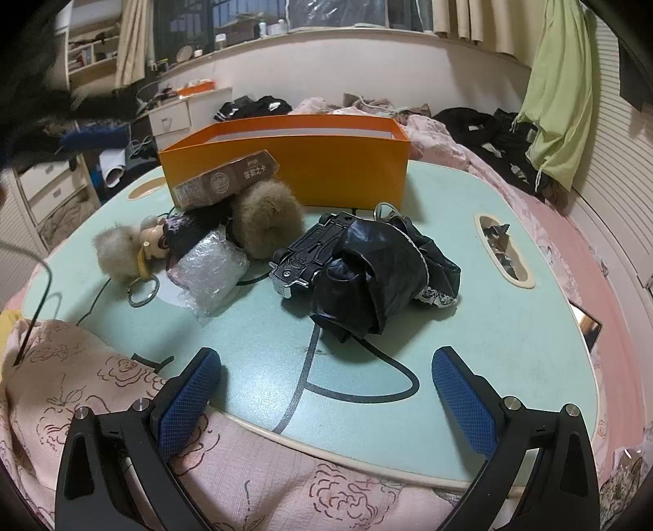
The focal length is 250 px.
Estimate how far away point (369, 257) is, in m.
0.108
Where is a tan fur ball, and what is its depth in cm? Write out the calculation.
Position in the image: (268, 218)
Endpoints: (236, 238), (294, 197)
Span in pixels = sqrt((294 - 236)^2 + (238 - 197)^2) = 71 px
Real span ≈ 4.6 cm
Depth = focal length * real span / span in pixels = 250 * 4.6 / 71 = 16.2 cm
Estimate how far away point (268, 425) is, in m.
0.098
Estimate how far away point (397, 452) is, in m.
0.086
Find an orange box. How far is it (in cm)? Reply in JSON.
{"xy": [343, 161], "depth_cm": 18.7}
